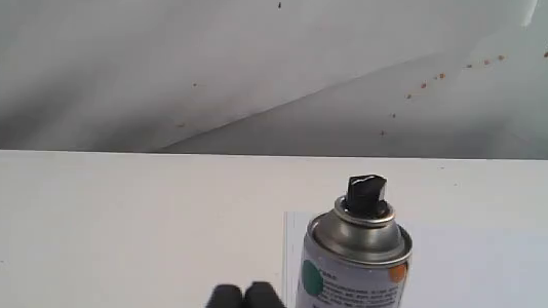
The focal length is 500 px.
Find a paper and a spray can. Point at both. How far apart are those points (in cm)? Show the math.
Paper: at (486, 291), depth ≈ 46.5 cm
Spray can: at (355, 291), depth ≈ 26.9 cm
Offset across the image ≈ 16.8 cm
Depth offset = 46.5 - 26.9 = 19.6 cm
Straight-line distance = √(offset across the image² + depth offset²) = √(16.8² + 19.6²) = 25.8 cm
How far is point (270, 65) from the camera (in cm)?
75.1
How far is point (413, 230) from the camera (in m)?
0.555
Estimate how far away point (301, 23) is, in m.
0.718
